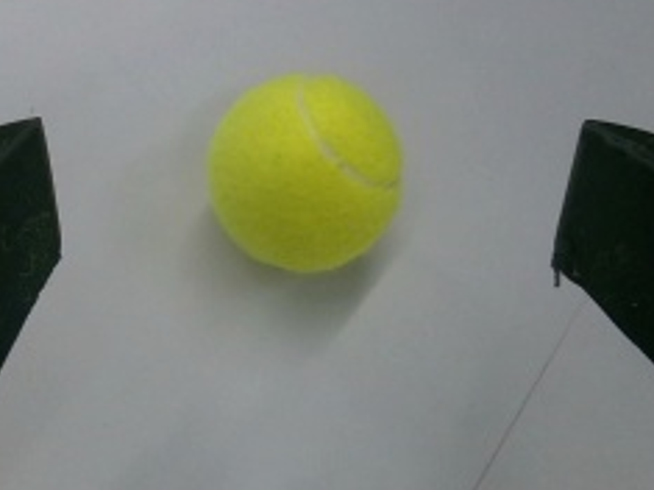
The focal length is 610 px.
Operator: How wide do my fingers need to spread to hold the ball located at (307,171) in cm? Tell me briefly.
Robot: About 6.2cm across.
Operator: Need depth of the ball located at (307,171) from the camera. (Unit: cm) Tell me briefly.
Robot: Depth: 17.7cm.
